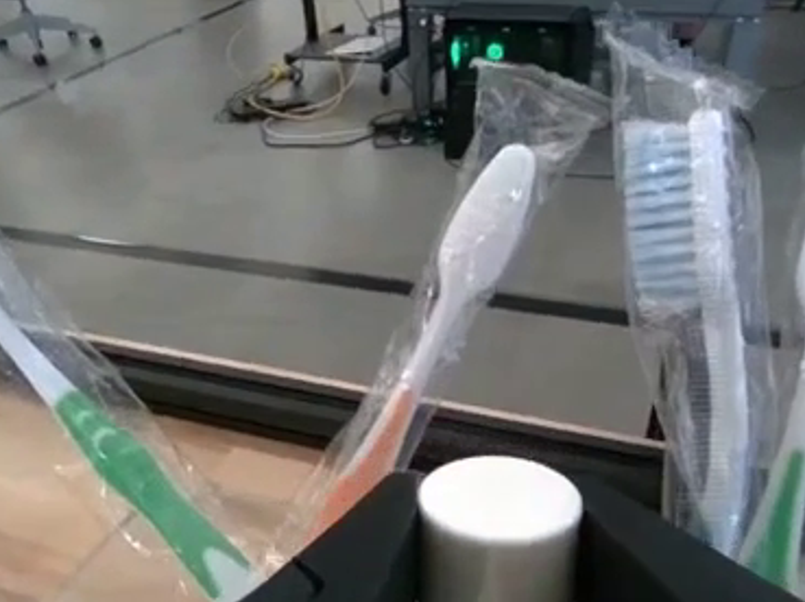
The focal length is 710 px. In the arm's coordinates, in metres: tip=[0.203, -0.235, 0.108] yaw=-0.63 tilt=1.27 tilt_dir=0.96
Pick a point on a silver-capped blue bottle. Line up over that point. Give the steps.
Silver-capped blue bottle: at (489, 587)
Spot straight below the gripper: (494, 502)
Gap right in the image ~ -0.002 m
Gap up in the image ~ -0.021 m
Image right, in the arm's axes = (cos(yaw), sin(yaw)) = (cos(-0.63), sin(-0.63)) = (0.808, -0.589)
Image up, in the arm's axes = (-sin(yaw), cos(yaw)) = (0.589, 0.808)
Move = gap right * image right + gap up * image up = -0.002 * (0.808, -0.589) + (-0.021) * (0.589, 0.808) = (-0.014, -0.016) m
Target = tip + move = (0.203, -0.235) + (-0.014, -0.016) = (0.189, -0.251) m
Distance to move = sqrt((-0.014)**2 + (-0.016)**2) = 0.021 m
Lined up to begin with (within 0.02 m)? 0.021 >= 0.02, so no
